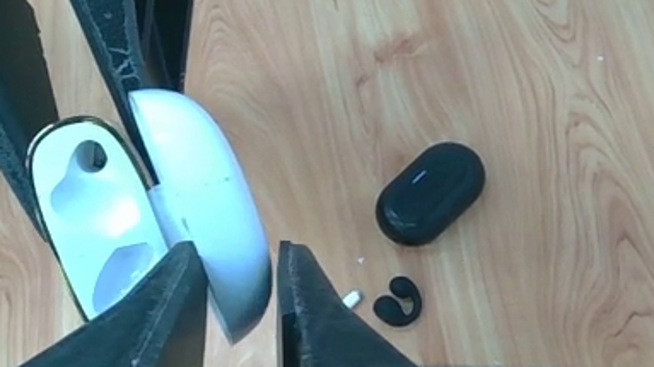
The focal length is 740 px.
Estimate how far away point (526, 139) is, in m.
0.419
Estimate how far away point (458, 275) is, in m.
0.396
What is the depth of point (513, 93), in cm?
43.2
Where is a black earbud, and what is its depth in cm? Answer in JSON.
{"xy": [388, 306], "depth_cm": 38.9}
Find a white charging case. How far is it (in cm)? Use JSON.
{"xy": [111, 221], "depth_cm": 14.7}
